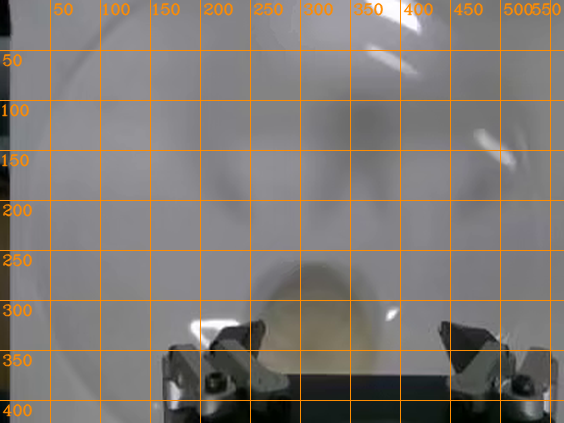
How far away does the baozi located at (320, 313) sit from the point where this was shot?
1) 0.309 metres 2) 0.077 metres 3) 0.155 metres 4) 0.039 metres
1) 0.309 metres
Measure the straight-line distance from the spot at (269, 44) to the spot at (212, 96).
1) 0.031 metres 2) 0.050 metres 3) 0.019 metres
2) 0.050 metres
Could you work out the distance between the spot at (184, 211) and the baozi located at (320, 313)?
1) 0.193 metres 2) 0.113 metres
2) 0.113 metres
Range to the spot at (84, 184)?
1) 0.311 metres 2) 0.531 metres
1) 0.311 metres
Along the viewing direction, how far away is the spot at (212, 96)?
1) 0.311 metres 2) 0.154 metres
1) 0.311 metres
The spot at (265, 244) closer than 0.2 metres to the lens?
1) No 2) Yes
1) No
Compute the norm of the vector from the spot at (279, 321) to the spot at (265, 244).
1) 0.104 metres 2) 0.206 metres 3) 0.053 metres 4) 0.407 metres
3) 0.053 metres
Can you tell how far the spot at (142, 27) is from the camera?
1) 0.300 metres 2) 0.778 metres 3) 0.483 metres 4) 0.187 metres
1) 0.300 metres
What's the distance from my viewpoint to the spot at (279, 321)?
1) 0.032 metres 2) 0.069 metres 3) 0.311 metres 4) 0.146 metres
3) 0.311 metres
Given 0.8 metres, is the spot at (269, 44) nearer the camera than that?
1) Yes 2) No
1) Yes
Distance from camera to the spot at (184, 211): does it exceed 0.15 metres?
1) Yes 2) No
1) Yes
